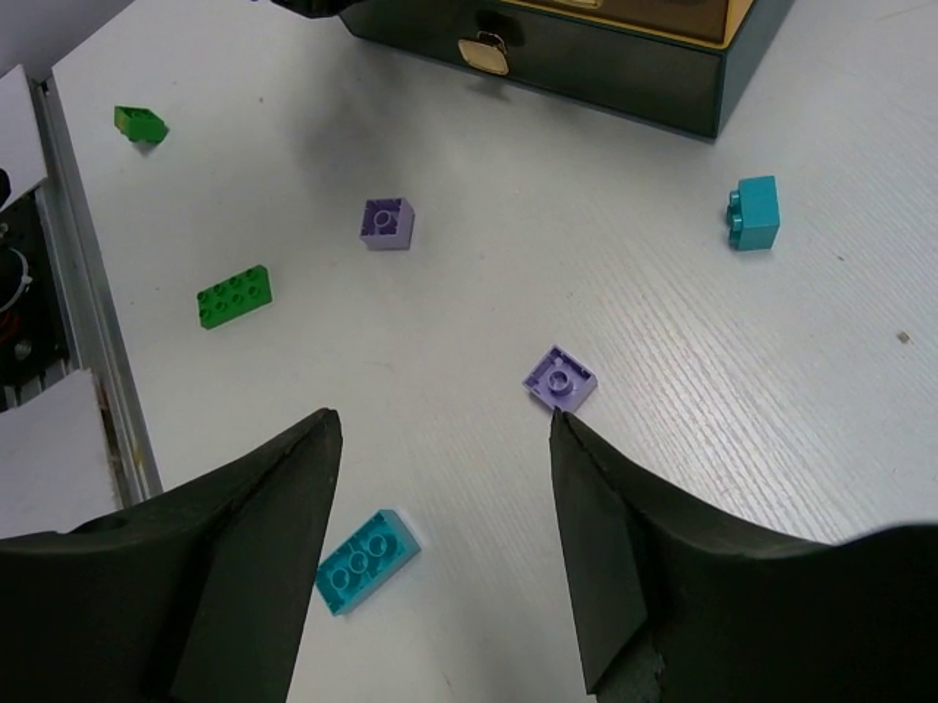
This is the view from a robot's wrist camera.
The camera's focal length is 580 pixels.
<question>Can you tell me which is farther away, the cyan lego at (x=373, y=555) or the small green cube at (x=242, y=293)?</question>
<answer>the small green cube</answer>
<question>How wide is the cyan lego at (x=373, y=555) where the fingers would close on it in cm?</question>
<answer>about 3.5 cm</answer>
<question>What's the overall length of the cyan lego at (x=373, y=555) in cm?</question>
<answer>about 6.8 cm</answer>
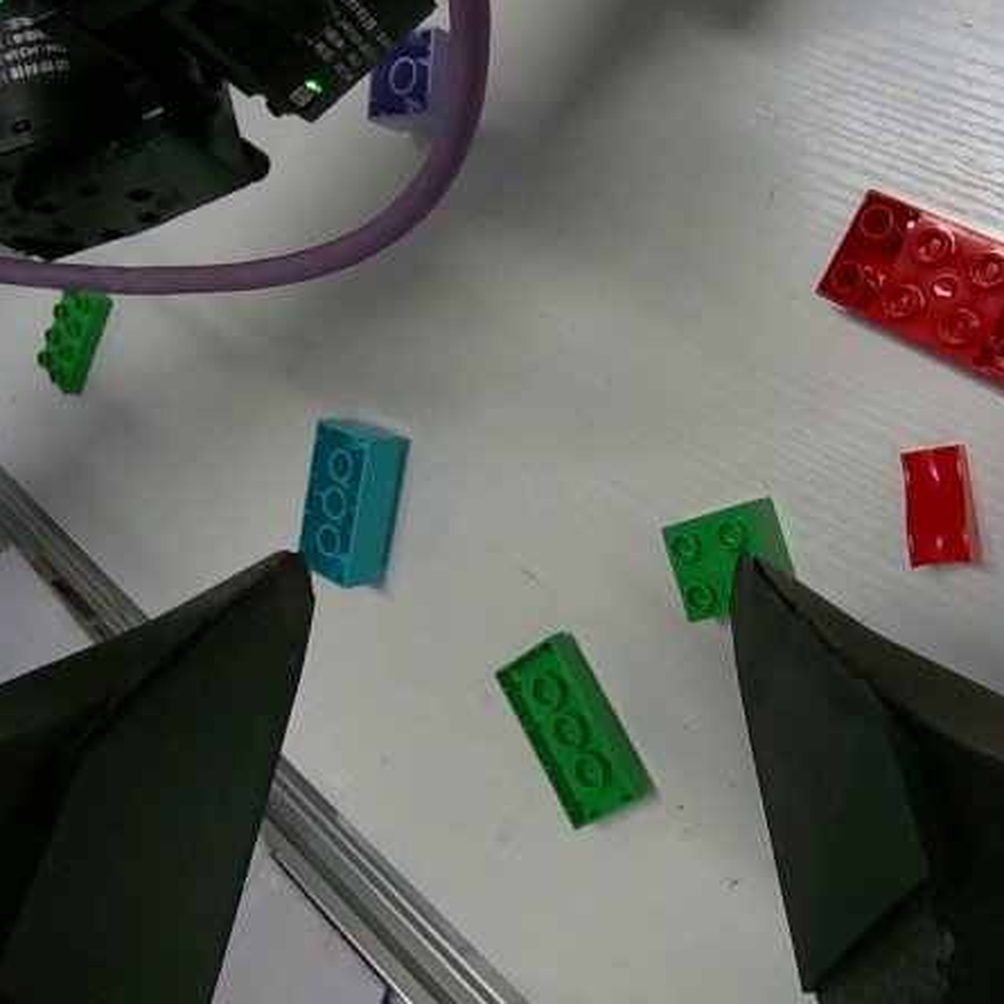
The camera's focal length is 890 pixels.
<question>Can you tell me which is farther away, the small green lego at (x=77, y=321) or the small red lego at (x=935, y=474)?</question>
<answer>the small green lego</answer>
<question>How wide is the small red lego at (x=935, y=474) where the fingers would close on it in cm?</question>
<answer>about 1.7 cm</answer>
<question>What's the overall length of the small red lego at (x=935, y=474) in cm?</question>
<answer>about 3.2 cm</answer>
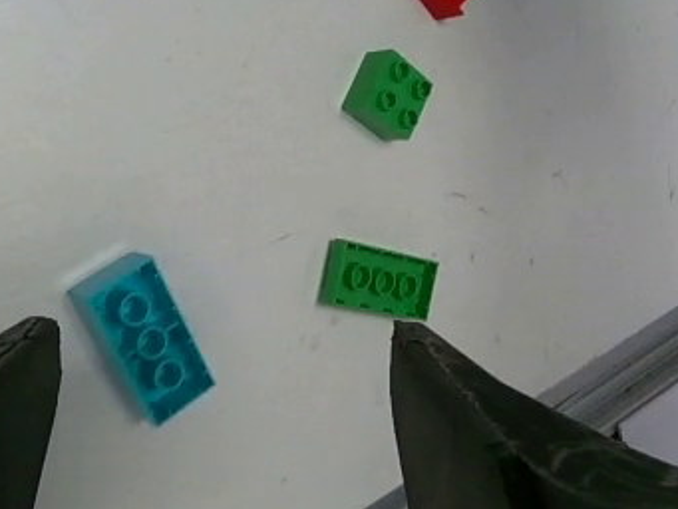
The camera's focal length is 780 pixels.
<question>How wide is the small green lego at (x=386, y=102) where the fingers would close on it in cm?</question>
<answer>about 3.6 cm</answer>
